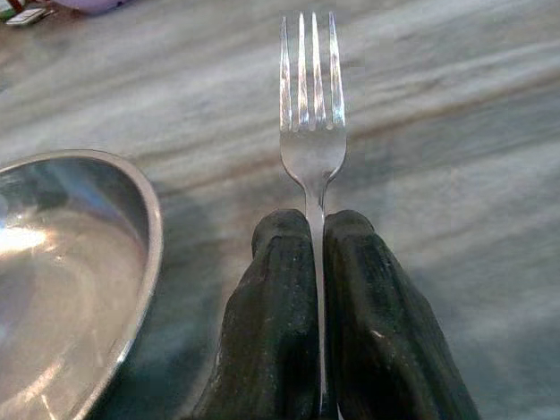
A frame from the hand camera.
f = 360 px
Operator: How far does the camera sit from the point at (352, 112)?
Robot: 17.9 cm.
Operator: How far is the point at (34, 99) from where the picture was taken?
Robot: 27.3 cm.
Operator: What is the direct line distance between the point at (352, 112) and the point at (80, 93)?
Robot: 20.5 cm.
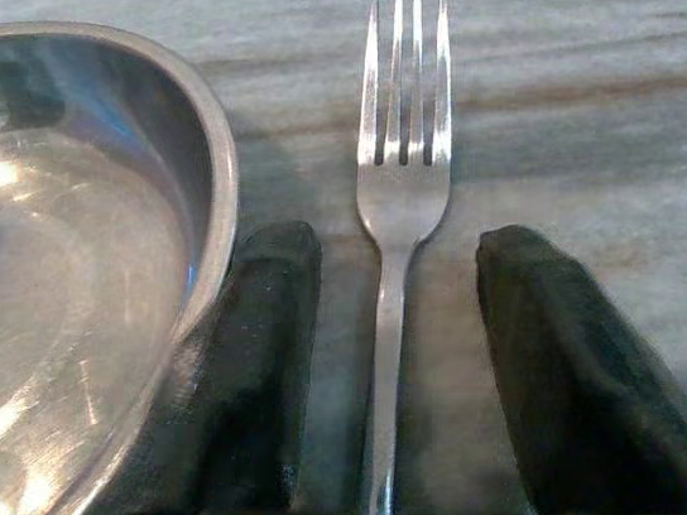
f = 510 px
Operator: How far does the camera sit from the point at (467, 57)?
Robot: 13.9 cm.
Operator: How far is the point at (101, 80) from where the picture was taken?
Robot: 12.2 cm.
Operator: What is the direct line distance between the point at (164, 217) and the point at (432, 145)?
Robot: 6.7 cm.
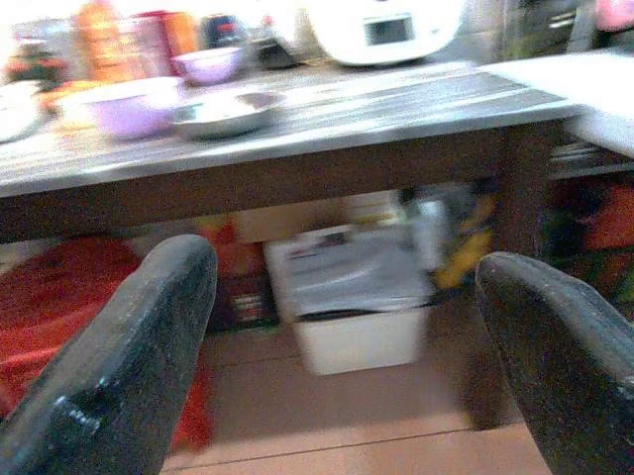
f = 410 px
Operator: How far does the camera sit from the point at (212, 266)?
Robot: 9.7 cm.
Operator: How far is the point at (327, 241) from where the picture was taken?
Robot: 105.4 cm.
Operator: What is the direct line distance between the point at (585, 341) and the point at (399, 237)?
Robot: 102.2 cm.
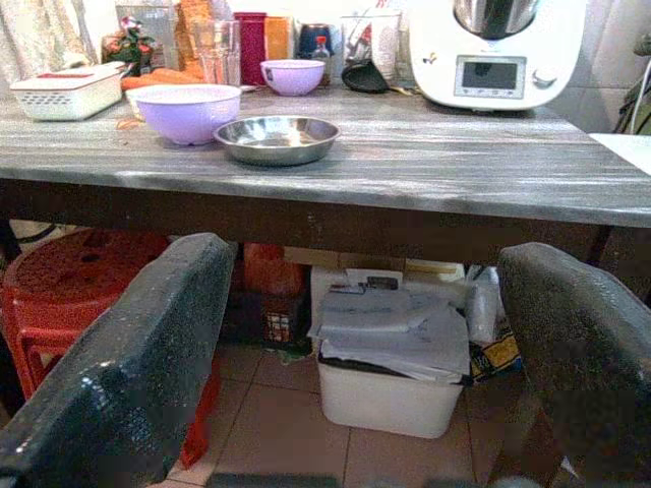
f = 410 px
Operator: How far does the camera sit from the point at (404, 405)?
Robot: 89.6 cm.
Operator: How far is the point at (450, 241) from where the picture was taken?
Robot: 44.4 cm.
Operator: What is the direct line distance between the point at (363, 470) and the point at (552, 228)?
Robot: 71.4 cm.
